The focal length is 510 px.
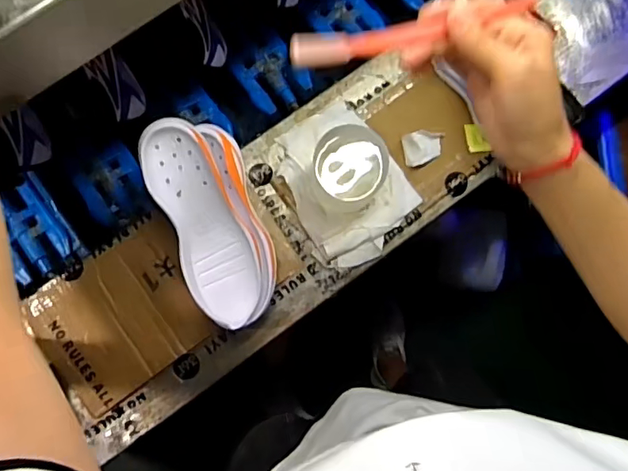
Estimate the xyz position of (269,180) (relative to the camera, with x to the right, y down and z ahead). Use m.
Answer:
(-0.060, -0.075, 0.701)

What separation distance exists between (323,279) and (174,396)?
9.66 inches

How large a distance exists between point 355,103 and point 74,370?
0.517 metres

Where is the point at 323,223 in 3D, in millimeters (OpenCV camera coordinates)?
(13, -17, 692)

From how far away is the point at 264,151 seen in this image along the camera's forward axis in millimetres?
707

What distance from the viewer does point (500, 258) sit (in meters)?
1.187

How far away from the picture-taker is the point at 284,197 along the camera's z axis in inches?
27.44

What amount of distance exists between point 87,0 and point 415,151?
446 millimetres

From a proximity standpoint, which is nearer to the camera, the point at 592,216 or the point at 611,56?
the point at 592,216

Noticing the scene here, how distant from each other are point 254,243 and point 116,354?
9.22 inches

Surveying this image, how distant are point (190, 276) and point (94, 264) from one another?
0.494ft

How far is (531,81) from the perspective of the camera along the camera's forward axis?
32.0 centimetres

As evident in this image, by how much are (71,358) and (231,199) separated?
29.5 centimetres

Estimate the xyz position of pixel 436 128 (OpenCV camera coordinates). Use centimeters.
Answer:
(17.1, -15.0, 71.5)

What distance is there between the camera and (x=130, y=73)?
0.718m

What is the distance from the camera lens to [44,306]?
2.175 feet

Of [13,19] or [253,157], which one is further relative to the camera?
[253,157]

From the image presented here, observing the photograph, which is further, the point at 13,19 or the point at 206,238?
the point at 206,238

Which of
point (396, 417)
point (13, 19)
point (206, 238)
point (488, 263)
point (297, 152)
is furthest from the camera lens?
point (488, 263)

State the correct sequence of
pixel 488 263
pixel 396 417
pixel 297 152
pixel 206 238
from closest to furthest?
pixel 396 417
pixel 206 238
pixel 297 152
pixel 488 263

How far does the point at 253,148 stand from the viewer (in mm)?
710

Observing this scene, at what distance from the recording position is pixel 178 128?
58.0 cm

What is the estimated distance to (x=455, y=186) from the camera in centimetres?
70.8
